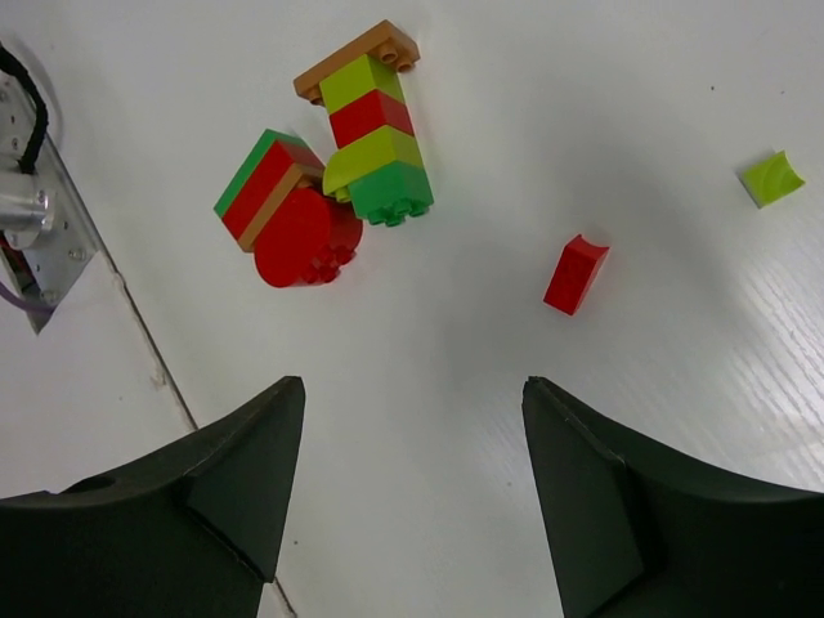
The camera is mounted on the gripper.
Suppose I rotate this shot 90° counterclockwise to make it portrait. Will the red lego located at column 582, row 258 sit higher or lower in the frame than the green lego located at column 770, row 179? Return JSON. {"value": "lower"}
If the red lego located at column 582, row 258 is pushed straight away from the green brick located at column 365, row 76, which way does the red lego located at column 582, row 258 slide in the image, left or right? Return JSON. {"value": "right"}
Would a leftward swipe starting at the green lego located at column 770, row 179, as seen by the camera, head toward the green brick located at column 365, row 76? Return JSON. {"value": "yes"}
